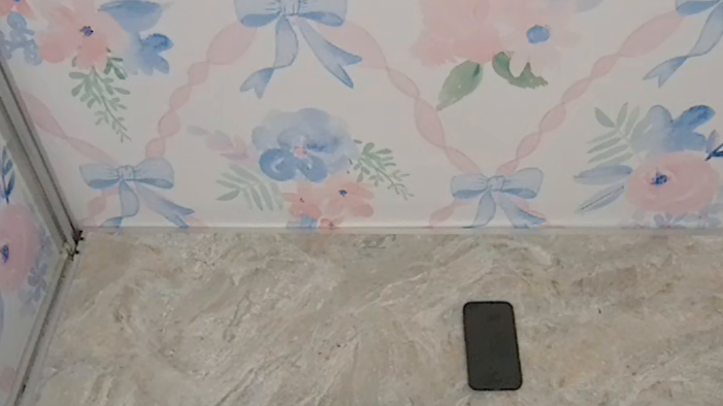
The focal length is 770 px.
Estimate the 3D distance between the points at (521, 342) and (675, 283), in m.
0.274
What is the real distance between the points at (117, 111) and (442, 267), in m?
0.526
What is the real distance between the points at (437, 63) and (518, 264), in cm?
33.6
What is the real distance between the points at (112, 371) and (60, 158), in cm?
34.3
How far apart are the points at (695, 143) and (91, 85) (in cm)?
87.2
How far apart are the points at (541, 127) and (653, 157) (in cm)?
18.5
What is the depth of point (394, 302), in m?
1.149
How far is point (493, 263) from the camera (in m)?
1.202
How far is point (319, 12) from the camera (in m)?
0.987
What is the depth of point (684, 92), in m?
1.069
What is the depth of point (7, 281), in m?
1.105
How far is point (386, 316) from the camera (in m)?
1.133
